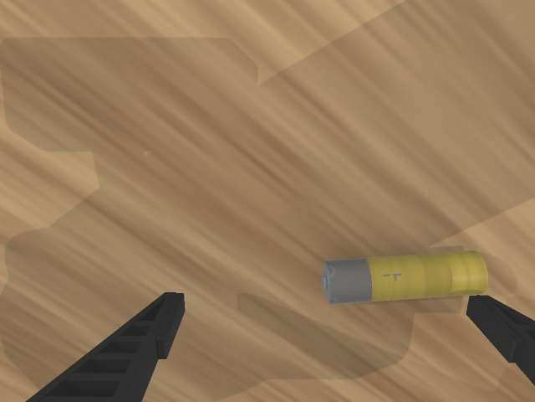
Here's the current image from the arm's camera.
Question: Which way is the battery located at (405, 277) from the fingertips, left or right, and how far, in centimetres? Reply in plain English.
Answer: Lining my fingers up with the battery located at (405, 277) takes a sideways move of 2.5 cm to the right.

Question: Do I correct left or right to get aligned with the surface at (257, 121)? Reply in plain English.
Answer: The side of the gripper that the surface at (257, 121) is on is the left.

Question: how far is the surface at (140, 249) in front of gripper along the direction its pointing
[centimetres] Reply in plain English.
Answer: The approach-axis offset between the TCP and the surface at (140, 249) is 1.6 cm.

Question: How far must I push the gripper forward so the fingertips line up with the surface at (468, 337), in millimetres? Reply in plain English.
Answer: The forward offset of the surface at (468, 337) from the gripper's fingertips along the tool axis is 18 mm.

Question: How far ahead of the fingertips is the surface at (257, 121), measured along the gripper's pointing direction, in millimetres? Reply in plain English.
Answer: Moving straight along its axis, the tool tip reaches the level of the surface at (257, 121) after 16 mm.

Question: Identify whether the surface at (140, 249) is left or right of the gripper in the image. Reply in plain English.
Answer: Relative to the end effector, the surface at (140, 249) falls on the left.

